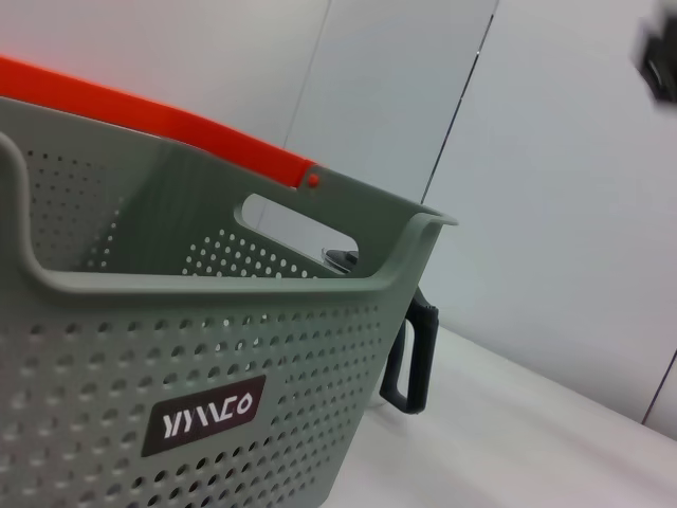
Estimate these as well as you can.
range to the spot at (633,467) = 25.9 in
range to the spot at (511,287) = 36.5 in
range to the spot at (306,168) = 17.7 in
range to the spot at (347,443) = 14.8 in
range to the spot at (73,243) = 17.9 in
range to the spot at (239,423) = 10.4 in
